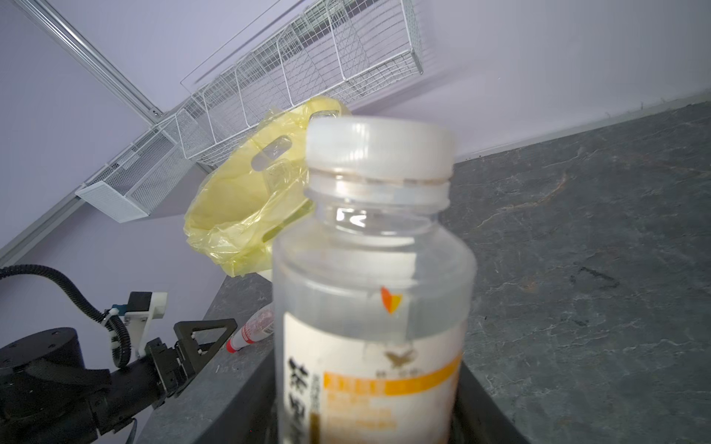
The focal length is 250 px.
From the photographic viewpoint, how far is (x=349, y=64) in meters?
0.529

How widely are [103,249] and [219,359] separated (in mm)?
375

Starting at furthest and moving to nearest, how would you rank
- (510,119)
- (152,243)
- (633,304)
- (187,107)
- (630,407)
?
(152,243)
(187,107)
(510,119)
(633,304)
(630,407)

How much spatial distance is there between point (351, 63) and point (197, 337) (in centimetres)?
53.8

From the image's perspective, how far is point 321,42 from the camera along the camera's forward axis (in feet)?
1.672

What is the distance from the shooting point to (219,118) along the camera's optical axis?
679mm

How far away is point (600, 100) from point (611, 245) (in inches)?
11.87

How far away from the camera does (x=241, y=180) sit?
43.3cm

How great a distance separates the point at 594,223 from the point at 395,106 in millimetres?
420

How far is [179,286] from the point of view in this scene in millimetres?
721

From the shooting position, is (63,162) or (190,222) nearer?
(190,222)

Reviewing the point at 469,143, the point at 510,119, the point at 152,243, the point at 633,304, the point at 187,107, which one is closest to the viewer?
the point at 633,304

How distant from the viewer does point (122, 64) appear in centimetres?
63.6

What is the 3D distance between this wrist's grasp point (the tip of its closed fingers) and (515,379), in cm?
33.1

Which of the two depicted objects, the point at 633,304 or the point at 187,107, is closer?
the point at 633,304

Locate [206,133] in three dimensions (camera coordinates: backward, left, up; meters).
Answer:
(-0.672, 0.412, 0.201)

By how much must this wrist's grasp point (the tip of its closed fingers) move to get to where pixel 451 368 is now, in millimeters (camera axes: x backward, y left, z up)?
(35, -23, 16)

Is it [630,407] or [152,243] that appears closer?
[630,407]

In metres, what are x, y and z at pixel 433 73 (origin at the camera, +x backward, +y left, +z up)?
(-0.515, -0.153, 0.271)

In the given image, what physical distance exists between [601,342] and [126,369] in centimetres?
57.9

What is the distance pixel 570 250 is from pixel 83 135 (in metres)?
1.036

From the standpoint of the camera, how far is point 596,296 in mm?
327

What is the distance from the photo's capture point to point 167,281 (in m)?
0.700

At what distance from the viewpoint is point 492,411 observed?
62 millimetres

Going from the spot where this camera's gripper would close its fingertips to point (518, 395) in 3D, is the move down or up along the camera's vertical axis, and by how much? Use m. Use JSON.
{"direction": "down", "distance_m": 0.158}

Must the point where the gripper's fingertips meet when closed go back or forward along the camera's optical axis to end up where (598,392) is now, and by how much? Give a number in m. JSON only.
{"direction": "forward", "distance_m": 0.182}

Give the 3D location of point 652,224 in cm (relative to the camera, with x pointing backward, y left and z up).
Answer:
(-34.6, -40.7, -1.5)
